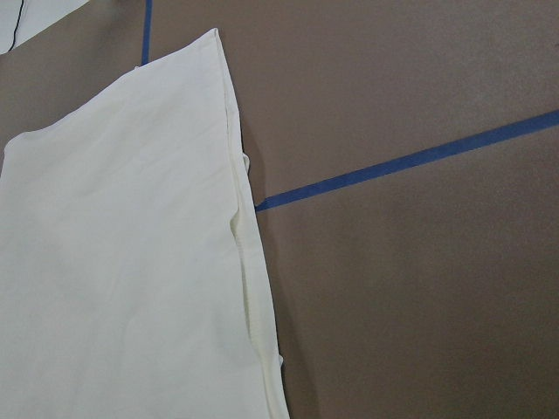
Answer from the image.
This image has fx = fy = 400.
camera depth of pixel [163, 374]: 12.0 inches.
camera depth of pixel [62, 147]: 18.7 inches.
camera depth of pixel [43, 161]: 19.0 inches.
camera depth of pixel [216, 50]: 16.4 inches.
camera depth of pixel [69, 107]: 19.9 inches.
